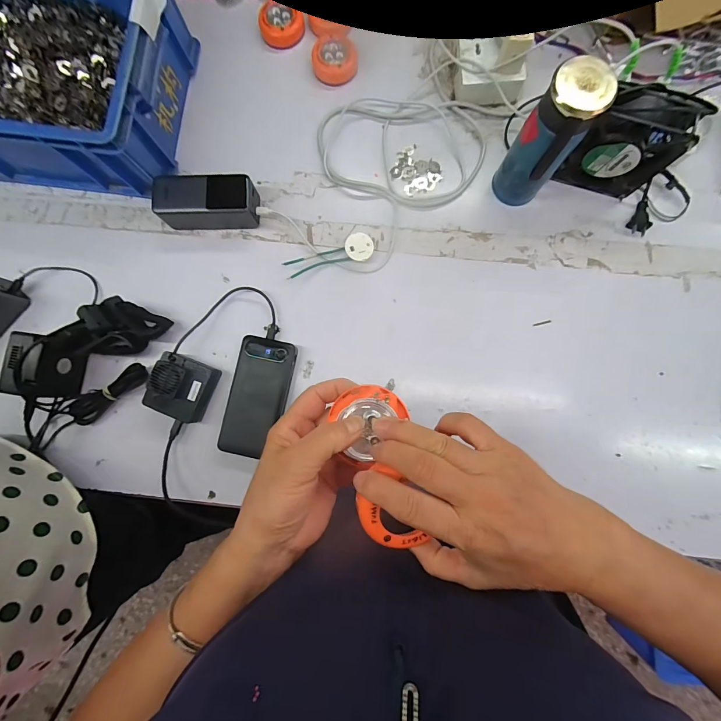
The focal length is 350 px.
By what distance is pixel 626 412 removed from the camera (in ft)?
1.532

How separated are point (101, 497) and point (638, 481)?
697mm

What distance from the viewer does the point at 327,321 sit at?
486 mm

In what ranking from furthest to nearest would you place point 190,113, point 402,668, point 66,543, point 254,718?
point 190,113 > point 66,543 > point 402,668 > point 254,718

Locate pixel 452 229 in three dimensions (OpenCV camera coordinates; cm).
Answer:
(13.3, -18.9, 50.1)

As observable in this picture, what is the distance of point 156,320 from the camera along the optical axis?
475 millimetres

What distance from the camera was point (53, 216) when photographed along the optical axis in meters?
0.524

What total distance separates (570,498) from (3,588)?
50.2cm

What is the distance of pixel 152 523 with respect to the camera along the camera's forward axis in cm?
46.5

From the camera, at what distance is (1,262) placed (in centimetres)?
52.7

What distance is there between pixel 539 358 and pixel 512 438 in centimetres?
11.6

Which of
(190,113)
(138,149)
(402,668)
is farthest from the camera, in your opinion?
(190,113)

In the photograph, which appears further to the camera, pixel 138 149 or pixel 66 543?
pixel 138 149

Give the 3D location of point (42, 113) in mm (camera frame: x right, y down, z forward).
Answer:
(-408, -317, 447)

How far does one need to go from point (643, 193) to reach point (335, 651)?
0.643 meters

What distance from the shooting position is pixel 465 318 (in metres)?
0.478

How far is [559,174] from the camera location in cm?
49.6

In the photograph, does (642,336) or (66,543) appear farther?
(642,336)

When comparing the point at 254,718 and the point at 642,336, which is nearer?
the point at 254,718

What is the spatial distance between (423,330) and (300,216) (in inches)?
9.64

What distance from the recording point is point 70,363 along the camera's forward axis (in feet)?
1.543

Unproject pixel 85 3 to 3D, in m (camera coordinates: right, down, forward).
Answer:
(-0.392, -0.509, 0.496)

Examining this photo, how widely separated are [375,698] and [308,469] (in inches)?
4.66
